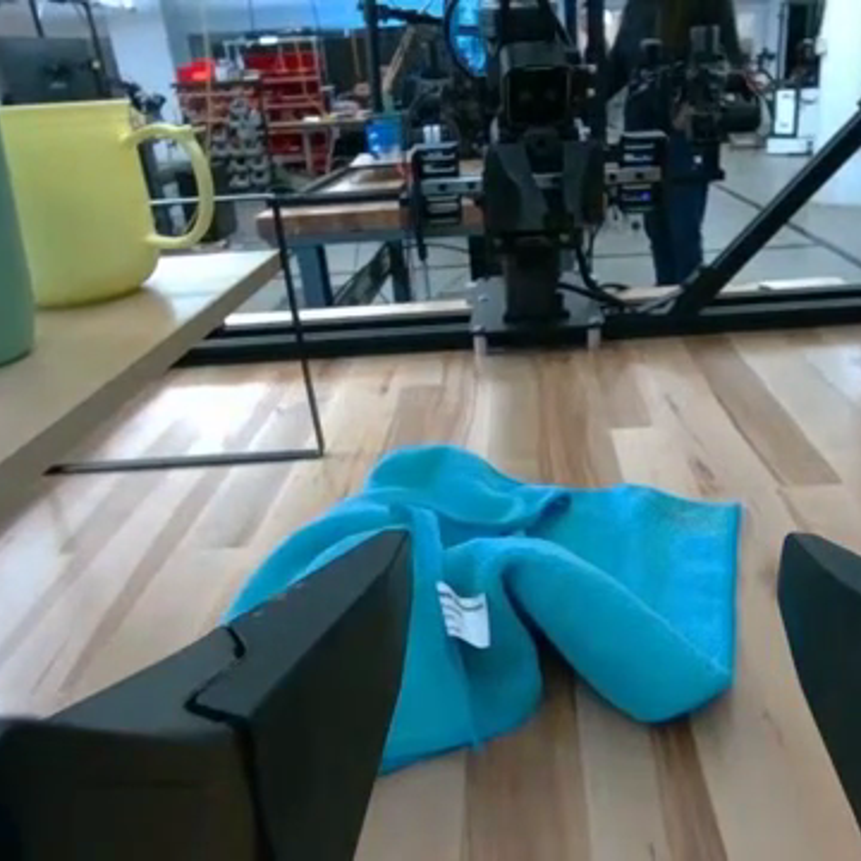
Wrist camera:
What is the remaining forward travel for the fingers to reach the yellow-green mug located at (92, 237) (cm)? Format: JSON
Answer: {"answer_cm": 27.9}
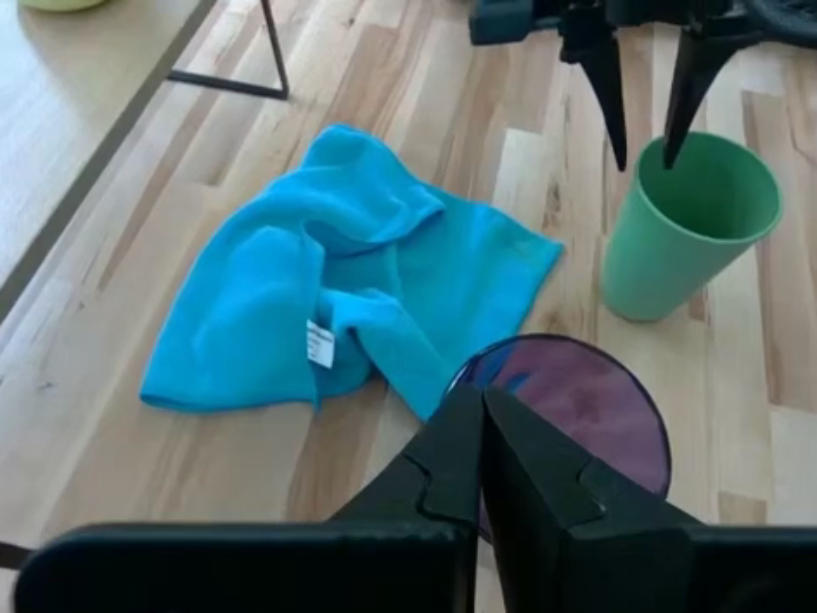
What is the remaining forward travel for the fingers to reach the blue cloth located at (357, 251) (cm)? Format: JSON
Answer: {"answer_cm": 30.5}
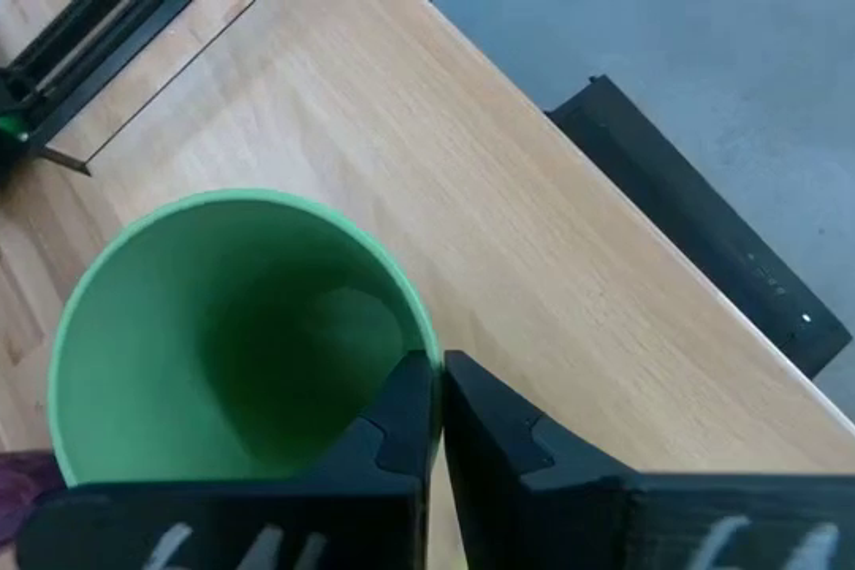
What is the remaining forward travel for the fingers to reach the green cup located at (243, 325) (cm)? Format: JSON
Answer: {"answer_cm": 4.7}
